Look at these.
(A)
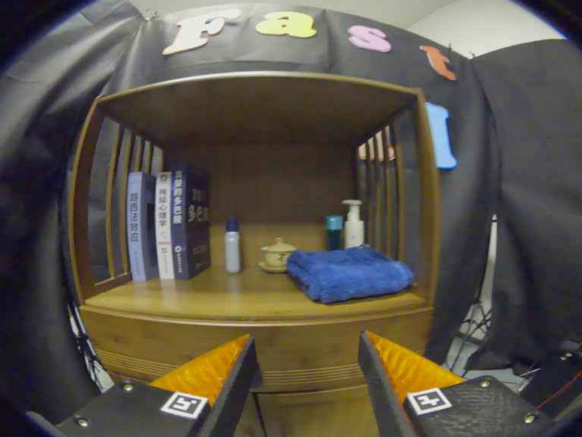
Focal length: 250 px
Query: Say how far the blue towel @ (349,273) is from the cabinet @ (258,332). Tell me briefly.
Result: I get 6.2 in.
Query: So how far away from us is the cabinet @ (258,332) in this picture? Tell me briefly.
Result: Its depth is about 11.0 in.
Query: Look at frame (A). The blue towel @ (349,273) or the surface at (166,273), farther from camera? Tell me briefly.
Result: I'd go with the surface at (166,273).
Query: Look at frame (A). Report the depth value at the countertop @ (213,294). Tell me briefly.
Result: The countertop @ (213,294) sits about 14.9 in away.
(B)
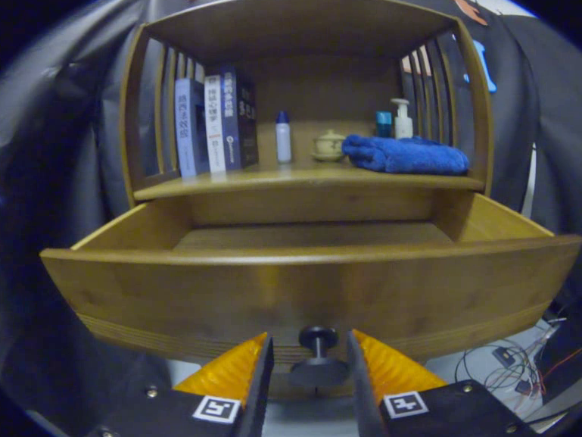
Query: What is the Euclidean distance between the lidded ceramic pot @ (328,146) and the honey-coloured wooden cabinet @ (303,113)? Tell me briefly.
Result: approx 6.8 in
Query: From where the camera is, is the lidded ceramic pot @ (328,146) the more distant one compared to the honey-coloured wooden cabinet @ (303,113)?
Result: nope
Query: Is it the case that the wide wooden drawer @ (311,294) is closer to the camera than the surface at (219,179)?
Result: yep
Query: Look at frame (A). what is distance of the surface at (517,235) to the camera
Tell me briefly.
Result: That's 28.4 in.
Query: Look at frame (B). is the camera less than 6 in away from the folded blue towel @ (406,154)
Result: nope
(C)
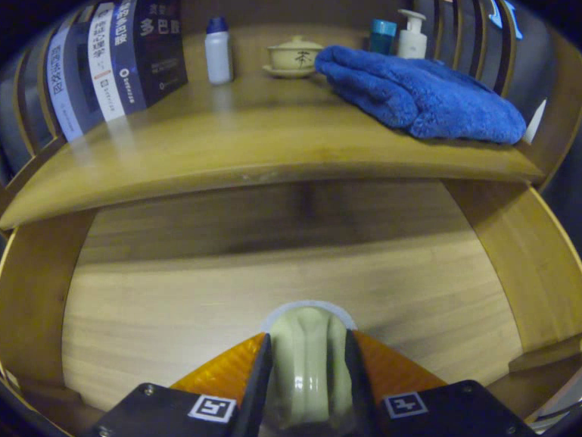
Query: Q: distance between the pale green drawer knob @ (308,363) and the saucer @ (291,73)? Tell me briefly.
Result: Estimated: 13.8 in.
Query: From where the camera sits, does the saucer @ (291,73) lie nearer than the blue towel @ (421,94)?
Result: nope
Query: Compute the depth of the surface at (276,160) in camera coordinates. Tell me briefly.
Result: 5.2 in from the camera.
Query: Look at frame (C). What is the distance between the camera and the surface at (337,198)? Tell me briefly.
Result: Approximately 11.4 in.
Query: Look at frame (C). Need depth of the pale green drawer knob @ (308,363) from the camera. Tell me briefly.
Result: I'd estimate 4.2 in.
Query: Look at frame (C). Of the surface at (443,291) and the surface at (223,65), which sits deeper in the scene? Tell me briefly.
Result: Looks like the surface at (223,65).
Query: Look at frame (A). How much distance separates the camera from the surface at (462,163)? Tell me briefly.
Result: The depth is 29.8 in.
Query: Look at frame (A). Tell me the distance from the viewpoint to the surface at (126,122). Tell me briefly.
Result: It's roughly 15.7 in from the lens.
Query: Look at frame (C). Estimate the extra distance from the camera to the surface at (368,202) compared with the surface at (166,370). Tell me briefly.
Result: by 5.2 in
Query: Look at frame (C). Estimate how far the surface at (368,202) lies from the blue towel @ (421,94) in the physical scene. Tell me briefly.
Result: I get 6.9 in.
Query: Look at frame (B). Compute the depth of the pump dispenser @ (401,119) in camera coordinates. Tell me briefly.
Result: 20.0 in, roughly.
